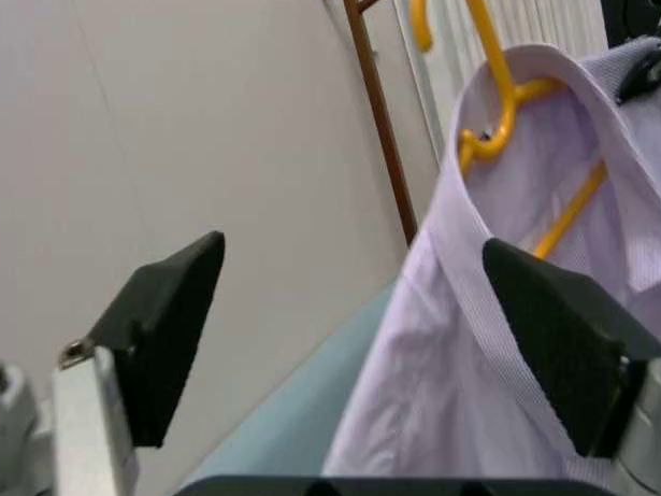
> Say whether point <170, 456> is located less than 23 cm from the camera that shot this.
No
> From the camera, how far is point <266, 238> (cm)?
78.0 cm
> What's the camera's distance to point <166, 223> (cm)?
63.0 cm
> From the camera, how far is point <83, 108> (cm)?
56.7 cm
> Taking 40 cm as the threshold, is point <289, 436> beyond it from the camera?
Yes
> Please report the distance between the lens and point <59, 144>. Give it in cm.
53.6 cm
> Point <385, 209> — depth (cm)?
112.1 cm
